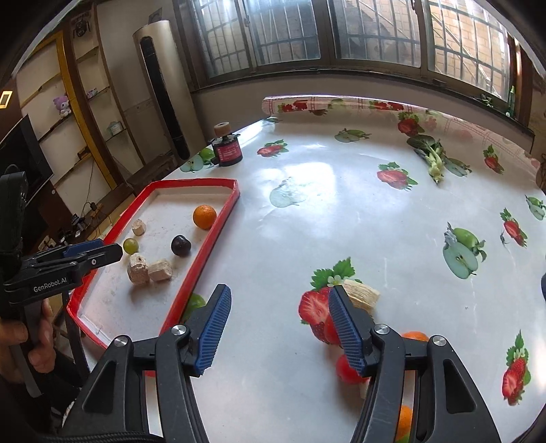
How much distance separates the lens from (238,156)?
1.390ft

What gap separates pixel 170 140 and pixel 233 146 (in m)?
1.785

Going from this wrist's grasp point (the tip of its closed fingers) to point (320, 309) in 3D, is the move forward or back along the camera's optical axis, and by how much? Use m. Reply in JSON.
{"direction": "forward", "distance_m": 0.063}

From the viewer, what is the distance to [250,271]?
0.236 m

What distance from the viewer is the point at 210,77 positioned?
1.610 meters

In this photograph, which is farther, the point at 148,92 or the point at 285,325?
the point at 148,92

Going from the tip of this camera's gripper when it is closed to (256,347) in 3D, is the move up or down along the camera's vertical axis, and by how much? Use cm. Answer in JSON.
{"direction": "down", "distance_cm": 6.9}

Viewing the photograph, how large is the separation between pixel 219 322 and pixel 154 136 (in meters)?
2.267

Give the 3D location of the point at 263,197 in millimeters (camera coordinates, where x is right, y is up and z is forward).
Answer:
(-23, 58, 326)

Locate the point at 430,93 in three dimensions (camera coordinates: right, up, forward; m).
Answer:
(0.830, 0.774, 0.721)

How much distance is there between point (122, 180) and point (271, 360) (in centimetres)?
218.8

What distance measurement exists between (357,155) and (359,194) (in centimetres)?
12.9

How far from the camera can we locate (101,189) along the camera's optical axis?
4.841ft

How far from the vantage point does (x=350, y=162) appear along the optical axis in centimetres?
36.3

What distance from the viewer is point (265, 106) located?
0.520 metres

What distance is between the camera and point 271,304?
8.03 inches

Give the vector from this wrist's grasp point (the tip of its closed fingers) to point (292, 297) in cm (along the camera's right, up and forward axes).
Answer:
(1.3, -2.7, 7.7)

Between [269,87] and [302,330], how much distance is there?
5.301 feet

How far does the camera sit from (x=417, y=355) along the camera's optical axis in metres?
0.060

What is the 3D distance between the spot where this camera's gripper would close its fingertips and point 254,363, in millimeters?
91

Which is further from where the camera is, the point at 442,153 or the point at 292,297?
the point at 442,153

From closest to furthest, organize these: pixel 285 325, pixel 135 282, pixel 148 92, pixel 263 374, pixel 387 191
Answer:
pixel 263 374, pixel 285 325, pixel 135 282, pixel 387 191, pixel 148 92

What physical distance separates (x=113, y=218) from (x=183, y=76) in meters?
1.409

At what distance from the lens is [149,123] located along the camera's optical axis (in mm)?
1585

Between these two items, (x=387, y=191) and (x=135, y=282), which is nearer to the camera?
(x=135, y=282)

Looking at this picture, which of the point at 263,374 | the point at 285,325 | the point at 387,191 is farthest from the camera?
the point at 387,191

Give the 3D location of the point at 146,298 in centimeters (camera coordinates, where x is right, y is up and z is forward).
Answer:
(-16.8, -8.1, 22.1)
